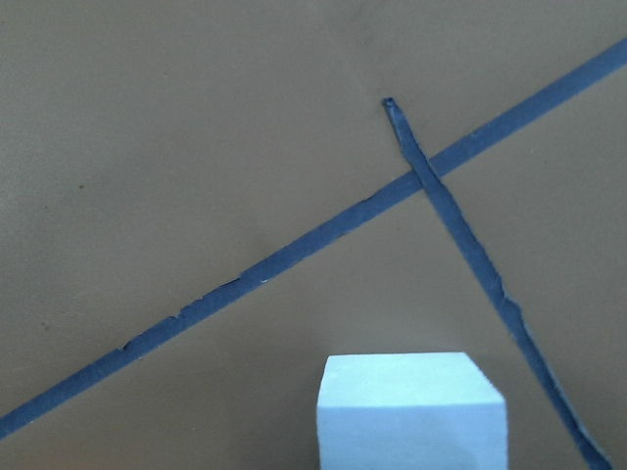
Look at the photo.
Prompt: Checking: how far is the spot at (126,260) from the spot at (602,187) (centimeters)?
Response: 21.9 centimeters

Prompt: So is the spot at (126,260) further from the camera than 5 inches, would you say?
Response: yes

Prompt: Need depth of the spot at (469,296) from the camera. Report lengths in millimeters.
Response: 204 millimeters

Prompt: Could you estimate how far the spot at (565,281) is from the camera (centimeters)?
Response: 20.0 centimeters

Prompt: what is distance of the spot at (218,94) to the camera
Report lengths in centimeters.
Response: 21.4 centimeters

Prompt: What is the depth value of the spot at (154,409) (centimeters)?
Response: 22.0 centimeters

